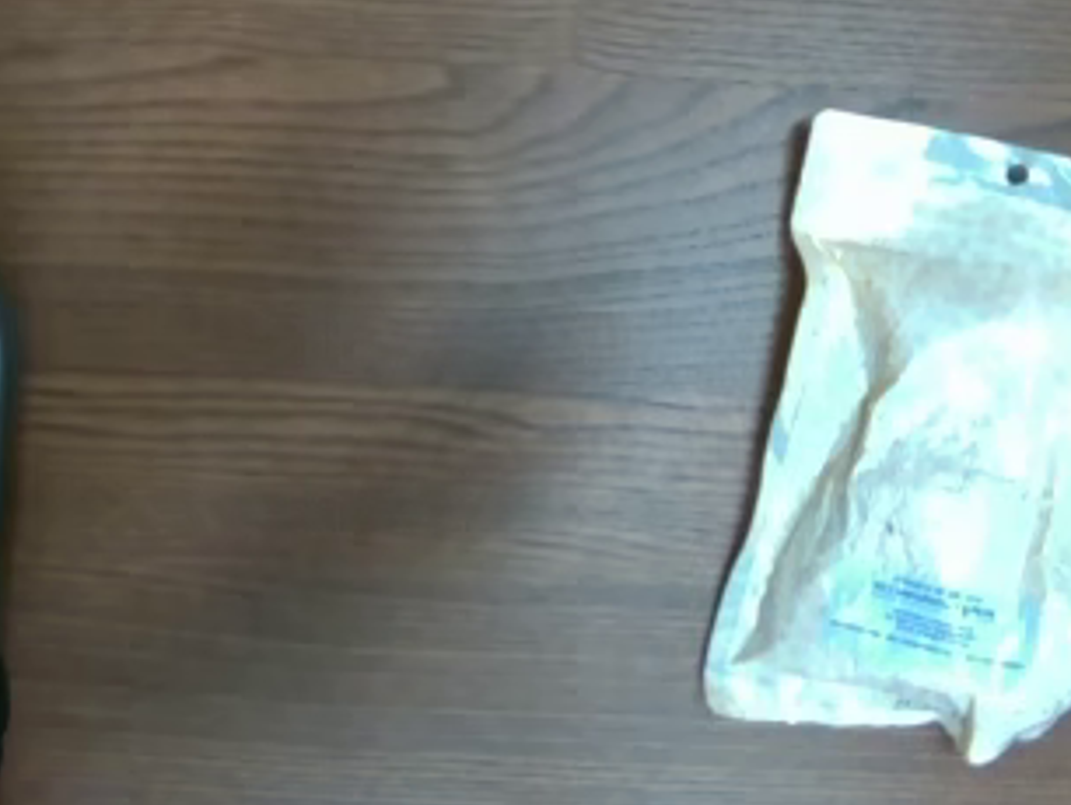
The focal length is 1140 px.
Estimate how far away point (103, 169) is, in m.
0.42
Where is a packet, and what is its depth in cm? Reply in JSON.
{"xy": [1009, 264], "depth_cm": 42.0}
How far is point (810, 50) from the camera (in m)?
0.44
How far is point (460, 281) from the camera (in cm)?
42.9
